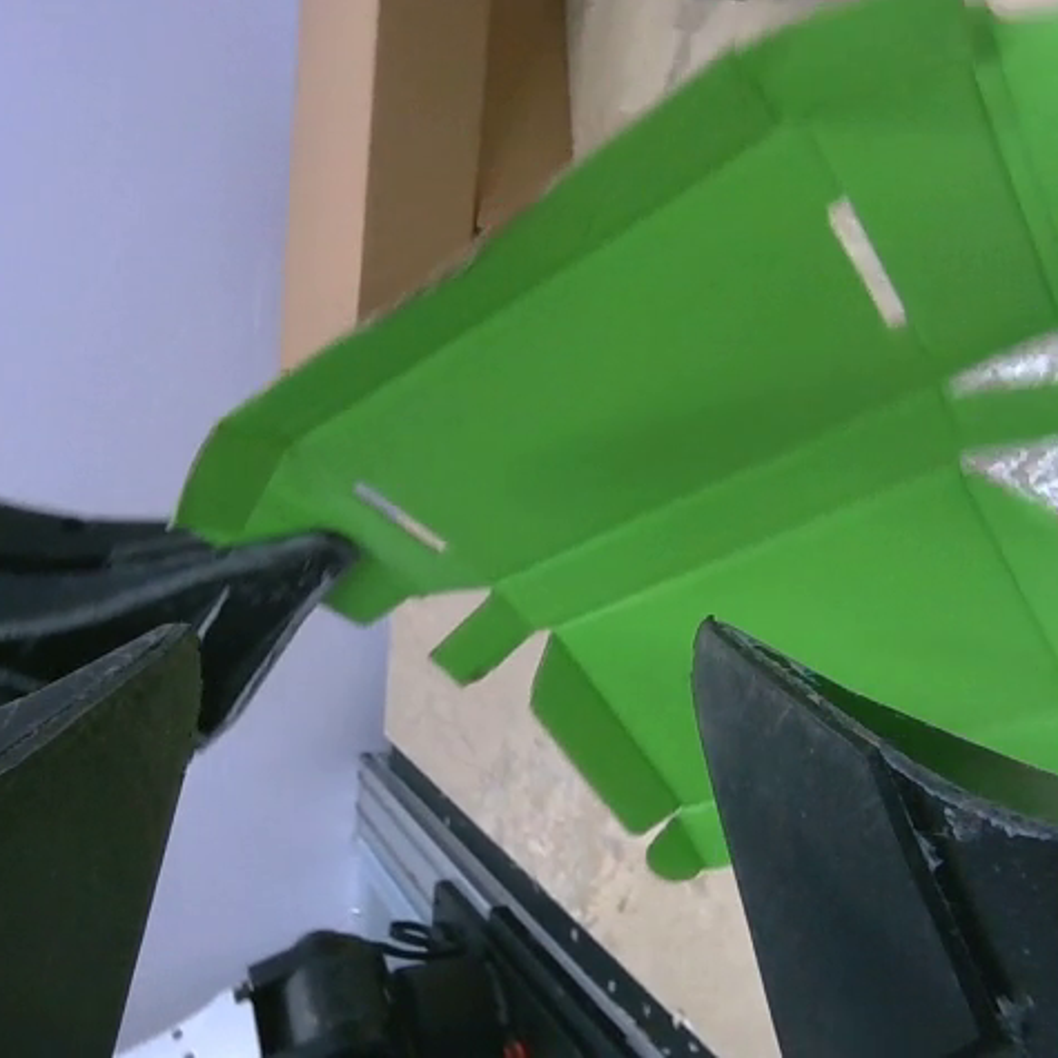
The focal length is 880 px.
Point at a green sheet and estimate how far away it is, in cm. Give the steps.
Pixel: (671, 410)
Edges: (212, 435), (1056, 435)
Span in the image = 1056 - 212 = 844 px
Physical span ≈ 18.6 cm
Distance = focal length * physical span / span in the image = 880 * 18.6 / 844 = 19.4 cm
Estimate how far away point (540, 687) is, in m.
0.25
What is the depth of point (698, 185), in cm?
15.6
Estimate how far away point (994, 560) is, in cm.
21.2
